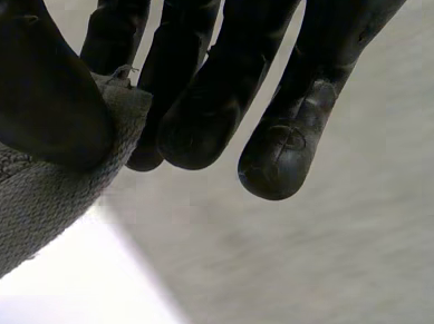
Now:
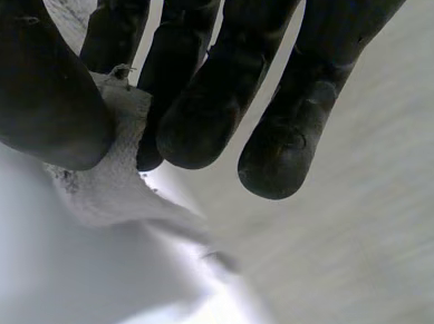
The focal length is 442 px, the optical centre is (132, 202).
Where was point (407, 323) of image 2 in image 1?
[227, 244]
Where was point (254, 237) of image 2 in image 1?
[129, 189]
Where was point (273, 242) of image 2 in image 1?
[142, 192]
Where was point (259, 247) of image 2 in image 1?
[132, 197]
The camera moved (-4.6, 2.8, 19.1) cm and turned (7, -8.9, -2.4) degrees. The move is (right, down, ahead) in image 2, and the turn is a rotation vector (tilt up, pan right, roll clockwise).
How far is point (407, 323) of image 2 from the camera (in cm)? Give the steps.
Match in image 1: (227, 244)
Lens distortion: too large to triangulate
Estimated depth ≈ 48.1 cm
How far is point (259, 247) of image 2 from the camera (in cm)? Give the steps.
Match in image 1: (132, 197)
Lens distortion: small
Corrected for the turn = (132, 197) rotated by (-7, 8.9, 2.4) degrees = (201, 253)
Parallax in x = 201 - 259 = -58 px
Pixels from centre = 201 - 132 = 69 px
Depth = (focal length × move right - pixels from centre × move ahead) / parallax = (442 × (-4.6) - 69 × 19.1) / (-58) = (-2033.2 - 1317.9) / (-58) = -3351.1 / (-58) = 57.8 cm
